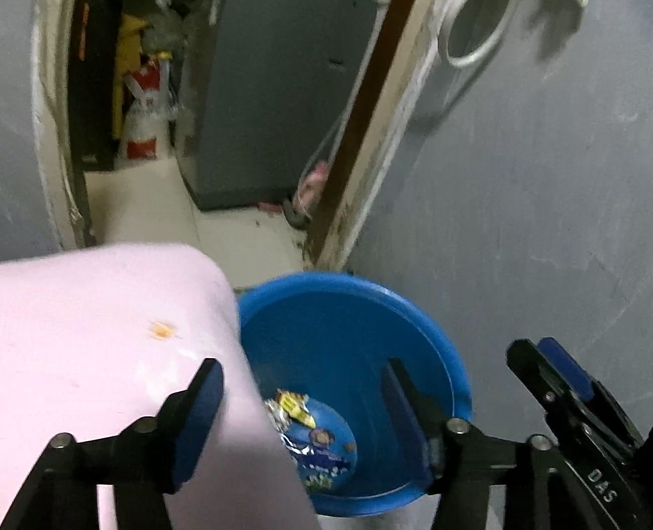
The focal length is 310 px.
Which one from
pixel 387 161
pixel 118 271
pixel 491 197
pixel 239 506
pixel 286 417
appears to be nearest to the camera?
pixel 239 506

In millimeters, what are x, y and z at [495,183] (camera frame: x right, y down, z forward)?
(367, -179, 579)

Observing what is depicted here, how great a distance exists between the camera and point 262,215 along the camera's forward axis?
1.133 m

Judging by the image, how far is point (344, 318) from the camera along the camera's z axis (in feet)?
1.287

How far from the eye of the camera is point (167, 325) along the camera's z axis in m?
0.153

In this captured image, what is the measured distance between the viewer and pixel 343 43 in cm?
81.3

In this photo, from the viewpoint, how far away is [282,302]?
34.5 cm

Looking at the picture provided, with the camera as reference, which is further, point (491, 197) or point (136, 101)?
point (136, 101)

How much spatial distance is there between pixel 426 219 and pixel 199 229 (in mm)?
721

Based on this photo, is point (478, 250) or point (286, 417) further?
point (478, 250)

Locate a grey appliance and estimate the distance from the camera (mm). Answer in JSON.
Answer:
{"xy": [278, 98], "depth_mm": 854}

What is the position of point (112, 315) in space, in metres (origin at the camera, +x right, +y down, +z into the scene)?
(-0.123, 0.028, 0.146)

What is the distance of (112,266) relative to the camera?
0.175 m

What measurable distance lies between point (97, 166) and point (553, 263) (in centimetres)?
161.9

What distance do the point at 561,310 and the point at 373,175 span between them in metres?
0.546

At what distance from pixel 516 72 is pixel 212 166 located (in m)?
0.912

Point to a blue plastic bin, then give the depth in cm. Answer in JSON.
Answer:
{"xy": [347, 308], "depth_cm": 38.3}

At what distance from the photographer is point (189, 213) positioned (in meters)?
1.027

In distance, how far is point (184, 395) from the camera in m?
0.082
